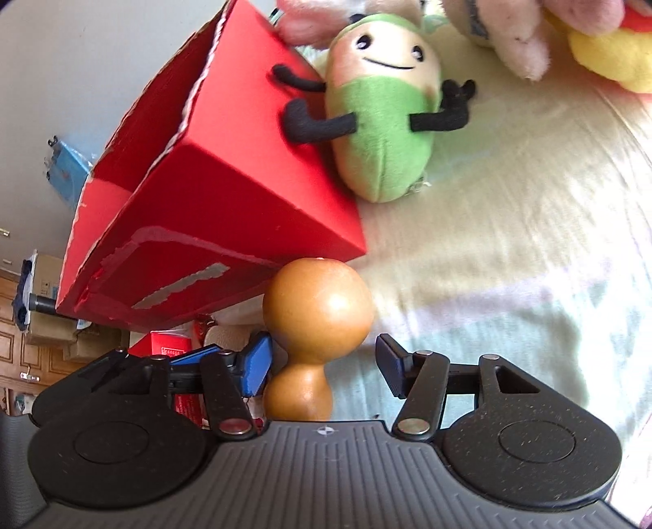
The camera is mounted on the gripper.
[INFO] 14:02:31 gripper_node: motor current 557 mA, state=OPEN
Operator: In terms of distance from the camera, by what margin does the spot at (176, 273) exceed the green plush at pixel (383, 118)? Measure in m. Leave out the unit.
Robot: 0.033
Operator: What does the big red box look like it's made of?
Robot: Cardboard
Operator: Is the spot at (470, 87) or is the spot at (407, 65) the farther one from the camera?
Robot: spot at (470, 87)
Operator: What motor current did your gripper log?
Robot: 557 mA
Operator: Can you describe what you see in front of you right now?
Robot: My black gripper is at the bottom of the view, with its two jaws on either side of a shiny orange-brown gourd. Behind it are an open red box and a smiling green plush toy on a pale, multicoloured cloth, with more soft toys at the top. Off to the left there are cardboard boxes and wooden cabinet doors in the background.
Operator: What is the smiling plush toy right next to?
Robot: The open red box
